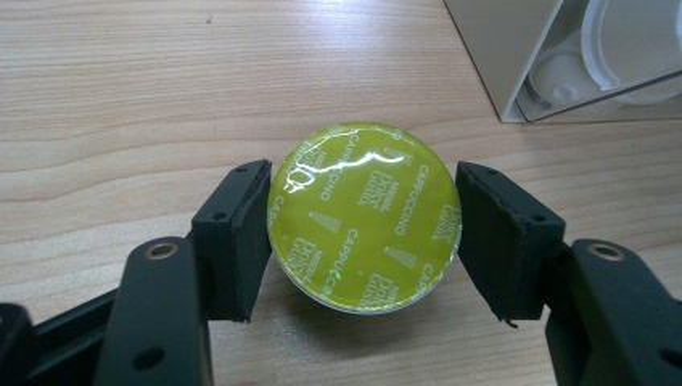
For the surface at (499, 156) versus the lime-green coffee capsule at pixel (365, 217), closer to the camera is the lime-green coffee capsule at pixel (365, 217).
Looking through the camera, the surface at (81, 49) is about 16.3 centimeters away.
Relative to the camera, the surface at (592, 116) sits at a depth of 15.7 centimeters.
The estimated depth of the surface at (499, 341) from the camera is 11.6 centimeters.
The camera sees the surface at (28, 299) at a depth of 10.9 centimeters.
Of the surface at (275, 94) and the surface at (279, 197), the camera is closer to the surface at (279, 197).
